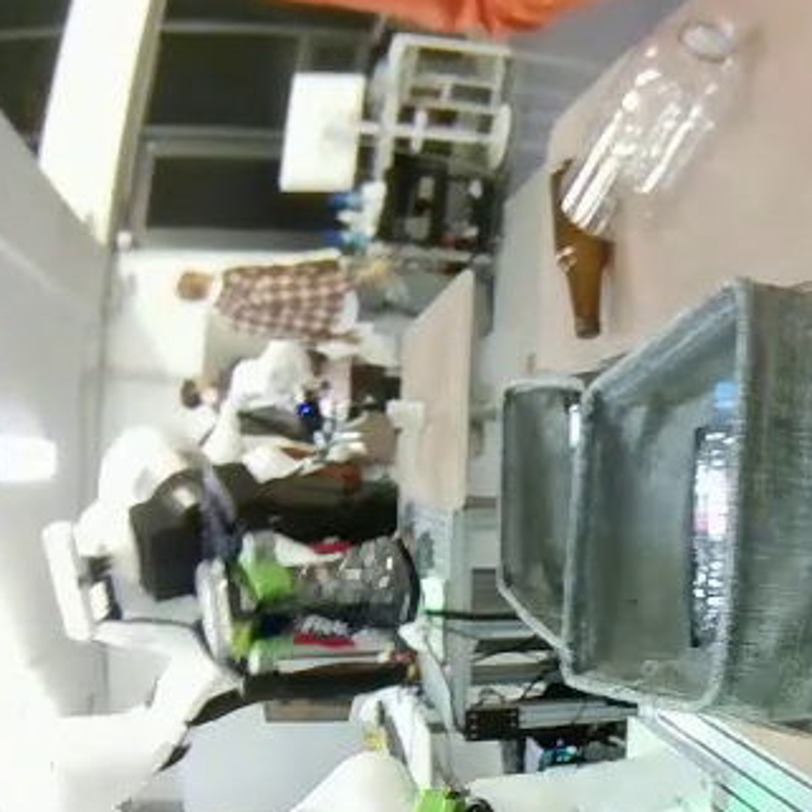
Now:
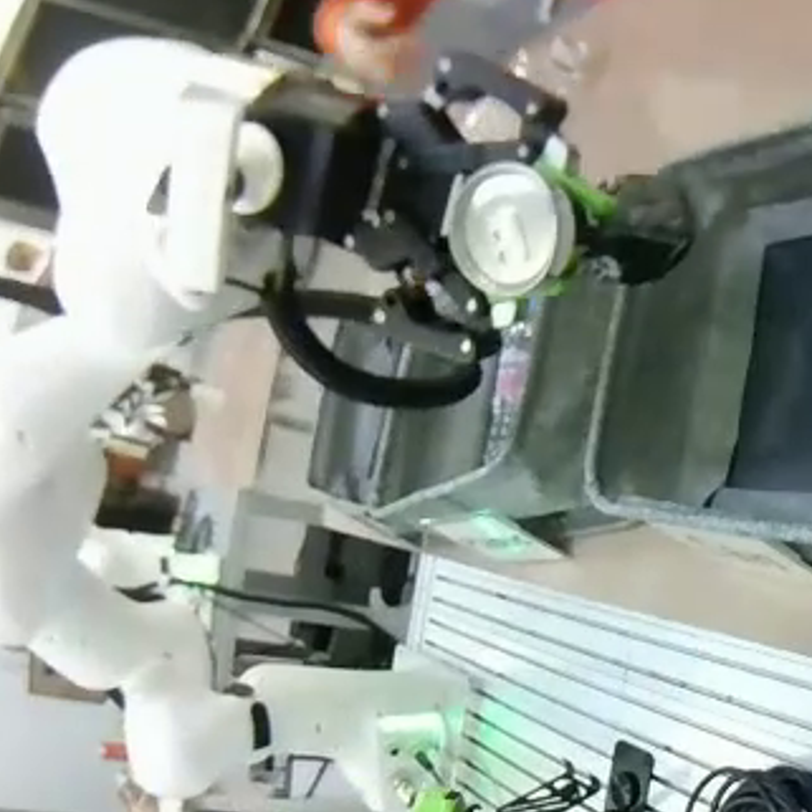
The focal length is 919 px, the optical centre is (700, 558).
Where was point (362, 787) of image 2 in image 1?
out of view
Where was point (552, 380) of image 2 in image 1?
[765, 582]
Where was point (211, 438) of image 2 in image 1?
[416, 451]
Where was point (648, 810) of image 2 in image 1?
out of view
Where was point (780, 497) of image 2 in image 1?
out of view
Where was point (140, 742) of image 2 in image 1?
out of view
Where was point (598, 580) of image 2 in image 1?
out of view
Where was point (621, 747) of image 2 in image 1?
out of view
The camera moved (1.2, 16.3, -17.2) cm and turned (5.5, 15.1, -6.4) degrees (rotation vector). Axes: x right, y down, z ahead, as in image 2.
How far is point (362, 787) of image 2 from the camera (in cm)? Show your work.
In image 1: out of view, so can't triangulate
Depth by eye ≈ 108.6 cm
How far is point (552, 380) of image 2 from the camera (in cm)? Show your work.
In image 1: (765, 582)
Lens distortion: small
Corrected for the turn = (765, 582) rotated by (-5.5, -15.1, 6.4) degrees = (512, 666)
Disparity in y = 666 − 380 = 286 px
Pixels from centre = 666 − 558 = 108 px
Depth = (focal length × move down − pixels from centre × move ahead) ÷ disparity = (919 × 16.3 − 108 × (-17.2)) ÷ 286 = (14979.7 − (-1857.6)) ÷ 286 = 16837.3 ÷ 286 = 58.9 cm
